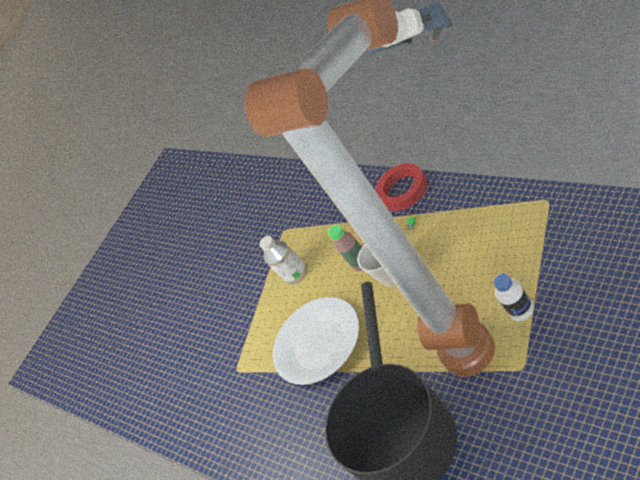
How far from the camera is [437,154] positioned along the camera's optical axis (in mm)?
2928

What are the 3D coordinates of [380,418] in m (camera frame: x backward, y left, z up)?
(-1.598, -0.110, -0.325)

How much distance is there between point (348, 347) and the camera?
1.720m

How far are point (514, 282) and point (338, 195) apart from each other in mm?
433

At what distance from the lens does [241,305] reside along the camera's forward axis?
77.66 inches

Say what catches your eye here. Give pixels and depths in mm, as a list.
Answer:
- plate [315, 340]: 1790 mm

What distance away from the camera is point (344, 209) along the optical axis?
128.4 cm

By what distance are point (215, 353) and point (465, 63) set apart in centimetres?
166.4

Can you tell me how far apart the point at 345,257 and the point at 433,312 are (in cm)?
39.7

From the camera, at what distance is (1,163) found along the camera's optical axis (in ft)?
14.990

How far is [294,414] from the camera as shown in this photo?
171.2 centimetres

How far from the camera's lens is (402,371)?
4.982 ft

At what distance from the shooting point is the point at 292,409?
172.2cm

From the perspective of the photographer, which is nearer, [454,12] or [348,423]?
[348,423]

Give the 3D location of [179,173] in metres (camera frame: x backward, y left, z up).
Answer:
(-2.413, 0.386, 0.183)

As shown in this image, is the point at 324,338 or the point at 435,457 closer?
the point at 435,457

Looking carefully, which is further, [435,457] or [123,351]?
[123,351]

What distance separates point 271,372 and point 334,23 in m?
0.767
